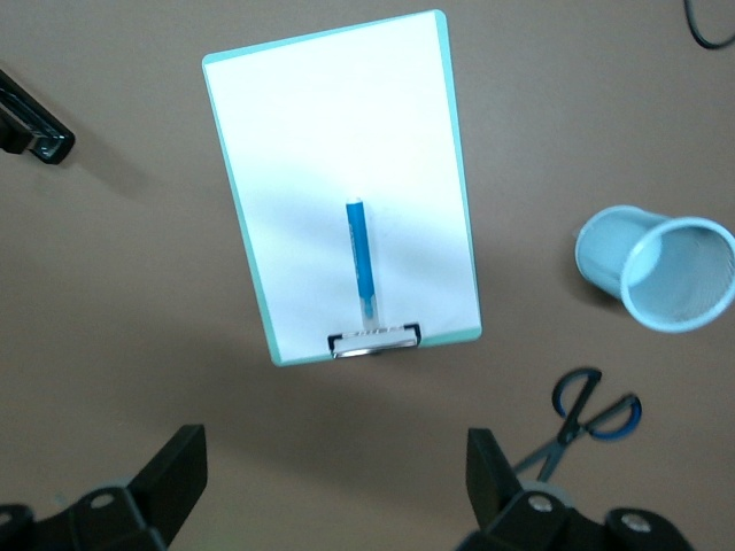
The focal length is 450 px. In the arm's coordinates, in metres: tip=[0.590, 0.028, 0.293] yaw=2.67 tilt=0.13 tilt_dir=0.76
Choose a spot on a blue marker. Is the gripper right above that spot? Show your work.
Blue marker: pixel (362, 250)
Going straight down, the gripper lands at: (368, 272)
Gap right in the picture ≈ -0.004 m
Gap up in the picture ≈ 0.021 m
Picture right, in the arm's axes = (cos(yaw), sin(yaw)) = (cos(2.67), sin(2.67)) = (-0.891, 0.454)
Picture up, in the arm's axes = (-sin(yaw), cos(yaw)) = (-0.454, -0.891)
Move = gap right × picture right + gap up × picture up = -0.004 × (-0.891, 0.454) + 0.021 × (-0.454, -0.891) = (-0.006, -0.021) m
Goal = tip + move = (0.590, 0.028) + (-0.006, -0.021) = (0.584, 0.007) m
Length of the move = √((-0.006)² + (-0.021)²) = 0.022 m
Lined up (within 0.02 m)? 0.022 ≥ 0.02, so no
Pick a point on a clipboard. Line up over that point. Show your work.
Clipboard: pixel (345, 185)
Going straight down, the gripper lands at: (368, 272)
Gap right in the picture ≈ -0.021 m
Gap up in the picture ≈ 0.083 m
Picture right, in the arm's axes = (cos(yaw), sin(yaw)) = (cos(2.67), sin(2.67)) = (-0.891, 0.454)
Picture up, in the arm's axes = (-sin(yaw), cos(yaw)) = (-0.454, -0.891)
Move = gap right × picture right + gap up × picture up = -0.021 × (-0.891, 0.454) + 0.083 × (-0.454, -0.891) = (-0.019, -0.083) m
Goal = tip + move = (0.590, 0.028) + (-0.019, -0.083) = (0.571, -0.055) m
Length of the move = √((-0.019)² + (-0.083)²) = 0.085 m
Lined up already (within 0.02 m)? 0.085 ≥ 0.02, so no
